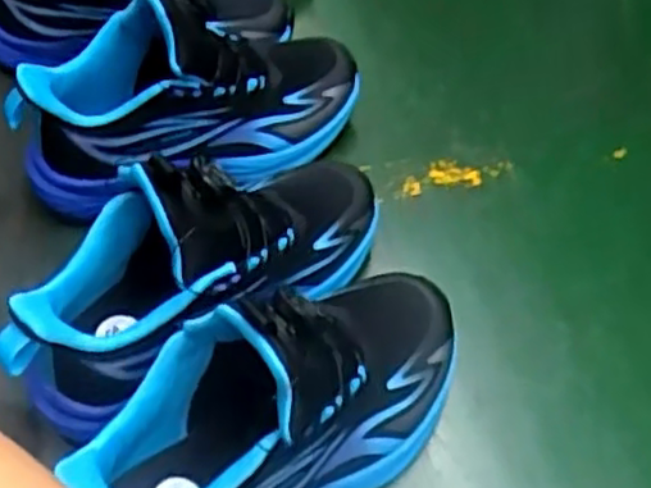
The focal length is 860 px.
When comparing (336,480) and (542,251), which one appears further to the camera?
(542,251)

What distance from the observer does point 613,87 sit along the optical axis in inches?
26.05

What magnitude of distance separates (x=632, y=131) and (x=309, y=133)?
0.235 metres

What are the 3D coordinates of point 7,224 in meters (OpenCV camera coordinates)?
(-0.220, -0.013, 0.567)

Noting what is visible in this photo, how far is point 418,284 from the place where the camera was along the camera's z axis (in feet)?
1.604

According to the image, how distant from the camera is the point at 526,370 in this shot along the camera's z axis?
522 millimetres

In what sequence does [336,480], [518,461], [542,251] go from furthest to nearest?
[542,251]
[518,461]
[336,480]

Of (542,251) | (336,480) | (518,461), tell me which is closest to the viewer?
(336,480)

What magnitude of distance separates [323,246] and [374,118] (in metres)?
0.164

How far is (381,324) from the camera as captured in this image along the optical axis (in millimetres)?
466

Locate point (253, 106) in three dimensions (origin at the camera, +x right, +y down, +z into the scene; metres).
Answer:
(-0.048, -0.090, 0.551)

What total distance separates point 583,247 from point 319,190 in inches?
7.10

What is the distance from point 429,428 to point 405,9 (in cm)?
37.6

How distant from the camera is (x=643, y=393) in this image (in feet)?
1.698

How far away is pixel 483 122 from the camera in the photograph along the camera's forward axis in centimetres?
61.9

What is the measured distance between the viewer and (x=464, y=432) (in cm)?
49.5

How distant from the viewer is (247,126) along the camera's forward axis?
1.810ft

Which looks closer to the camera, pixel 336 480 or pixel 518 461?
pixel 336 480

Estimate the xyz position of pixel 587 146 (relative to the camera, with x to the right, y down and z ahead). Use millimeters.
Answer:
(181, -70, 626)

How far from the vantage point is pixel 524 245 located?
574 millimetres

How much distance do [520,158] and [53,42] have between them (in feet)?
1.142

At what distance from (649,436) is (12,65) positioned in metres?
0.494
